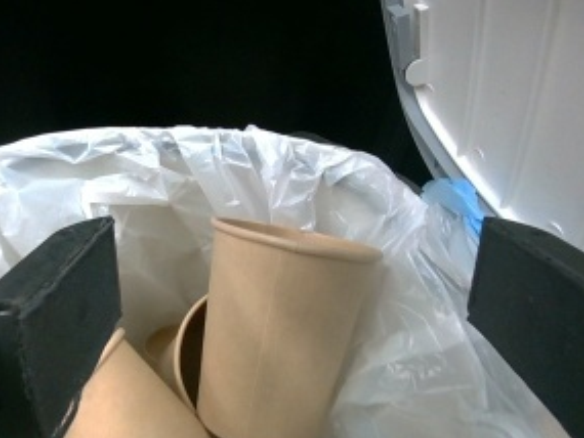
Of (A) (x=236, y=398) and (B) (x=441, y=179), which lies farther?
(B) (x=441, y=179)

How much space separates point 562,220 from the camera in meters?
0.144

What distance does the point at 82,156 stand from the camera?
7.91 inches

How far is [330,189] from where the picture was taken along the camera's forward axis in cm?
23.1

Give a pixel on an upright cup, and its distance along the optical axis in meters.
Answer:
[275,373], 0.168 meters

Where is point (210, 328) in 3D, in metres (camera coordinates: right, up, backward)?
(-0.034, -0.045, -0.180)

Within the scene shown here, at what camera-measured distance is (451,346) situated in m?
0.163

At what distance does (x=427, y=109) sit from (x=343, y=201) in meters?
0.059

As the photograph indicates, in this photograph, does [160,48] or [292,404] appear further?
[160,48]

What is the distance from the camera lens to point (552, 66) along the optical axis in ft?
0.429

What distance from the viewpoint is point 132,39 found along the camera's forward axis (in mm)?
674

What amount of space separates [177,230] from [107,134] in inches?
2.44

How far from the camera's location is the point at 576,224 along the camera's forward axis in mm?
138

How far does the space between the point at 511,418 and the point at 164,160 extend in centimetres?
17.5

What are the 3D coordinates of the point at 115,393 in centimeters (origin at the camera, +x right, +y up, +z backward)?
(-5.7, -5.7, -14.1)

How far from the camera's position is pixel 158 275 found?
0.802 feet

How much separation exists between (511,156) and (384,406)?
0.333 feet
